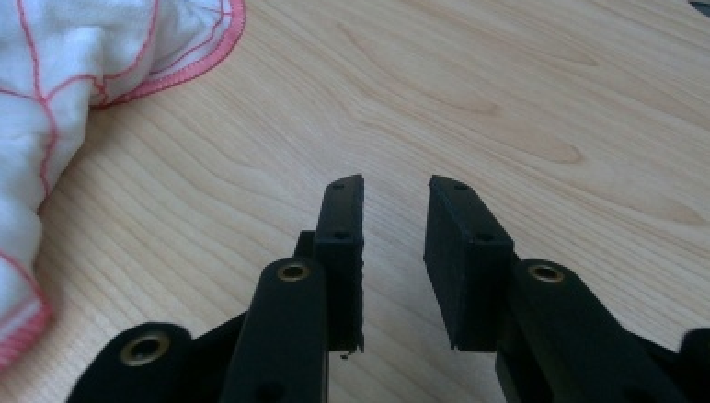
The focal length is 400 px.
Q1. The point at (409, 385): less than 20 centimetres from camera? Yes or no?
A1. yes

Q2. Measured from the camera, is the point at (389, 0) farther than the cloth at (78, 46)? Yes or no?
A2. yes

Q3. Please identify which of the point at (249, 11) and the point at (256, 260) is nearest the camera.
A3. point at (256, 260)

Q4. Which is the far one, the point at (354, 122) or the point at (595, 35)?
A4. point at (595, 35)

Q5. Checking: how far is the point at (409, 385) from the cloth at (78, 46) in centimeters?
A5. 17.6

Q6. Is the separation between the point at (462, 63) and the camera under 13 centimetres? Yes or no?
A6. no

Q7. How far are the point at (462, 63) and the point at (354, 122) from each other in centimeters?
A7. 6.8

